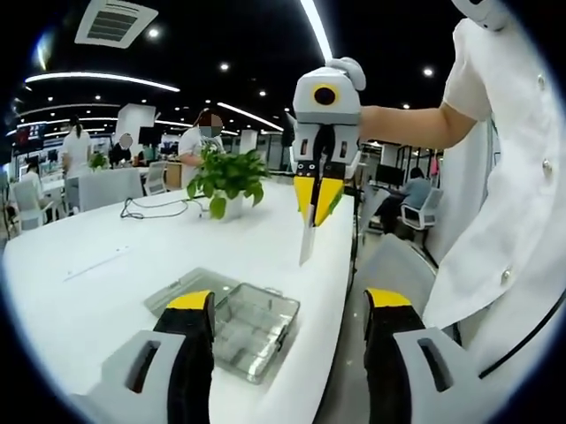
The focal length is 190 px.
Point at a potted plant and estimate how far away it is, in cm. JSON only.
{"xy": [228, 177], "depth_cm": 67.8}
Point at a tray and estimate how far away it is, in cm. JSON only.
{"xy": [254, 320], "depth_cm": 28.3}
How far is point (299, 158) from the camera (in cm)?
19.3
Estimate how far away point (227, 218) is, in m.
0.738
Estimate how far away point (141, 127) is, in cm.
244.9
